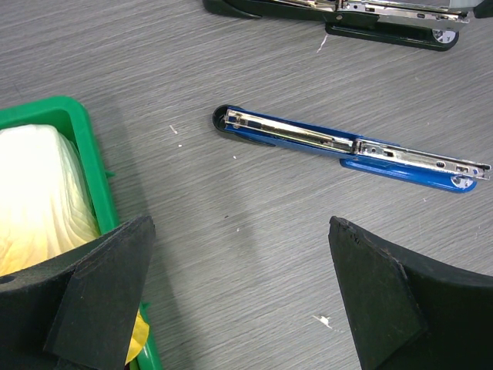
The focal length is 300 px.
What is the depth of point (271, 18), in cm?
32.5
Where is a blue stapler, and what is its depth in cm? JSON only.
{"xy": [372, 156], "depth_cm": 29.5}
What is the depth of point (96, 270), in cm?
9.1
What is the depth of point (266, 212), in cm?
30.5
